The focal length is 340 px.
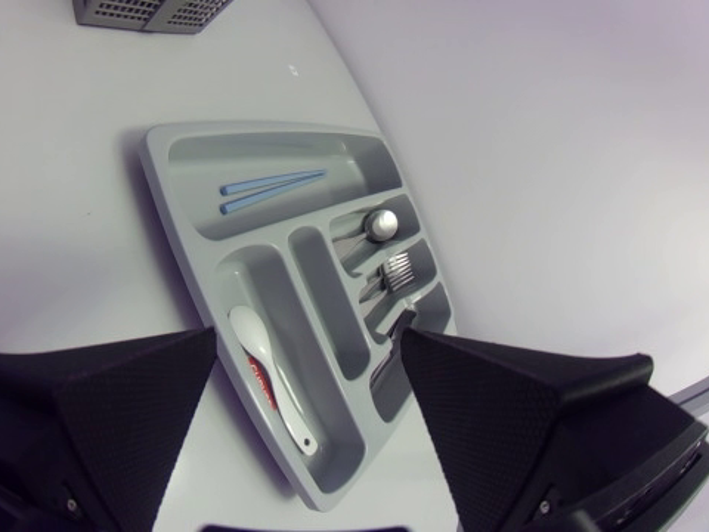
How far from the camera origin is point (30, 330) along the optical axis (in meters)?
0.102

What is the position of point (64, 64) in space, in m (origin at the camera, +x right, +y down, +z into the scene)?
(-0.194, -0.138, 0.132)

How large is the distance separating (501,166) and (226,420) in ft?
2.066

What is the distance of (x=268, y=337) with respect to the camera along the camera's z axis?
23.6 centimetres

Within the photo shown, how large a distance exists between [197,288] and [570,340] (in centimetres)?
78.6

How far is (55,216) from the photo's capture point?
0.126 metres

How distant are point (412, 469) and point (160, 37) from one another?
22.09 inches

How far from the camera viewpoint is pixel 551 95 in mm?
508

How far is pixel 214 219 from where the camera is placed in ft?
0.748

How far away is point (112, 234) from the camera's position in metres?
0.157

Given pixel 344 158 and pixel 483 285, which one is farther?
pixel 483 285

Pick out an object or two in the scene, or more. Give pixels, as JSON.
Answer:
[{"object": "organizer", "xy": [173, 192]}]

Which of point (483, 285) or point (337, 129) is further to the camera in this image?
point (483, 285)

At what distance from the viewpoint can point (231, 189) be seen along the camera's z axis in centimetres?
24.4

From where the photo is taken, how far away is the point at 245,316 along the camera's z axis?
8.85 inches

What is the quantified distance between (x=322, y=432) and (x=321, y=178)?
26.9cm

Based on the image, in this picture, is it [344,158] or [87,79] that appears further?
[344,158]

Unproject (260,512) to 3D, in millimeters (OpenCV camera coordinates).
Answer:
(-59, 175, 183)
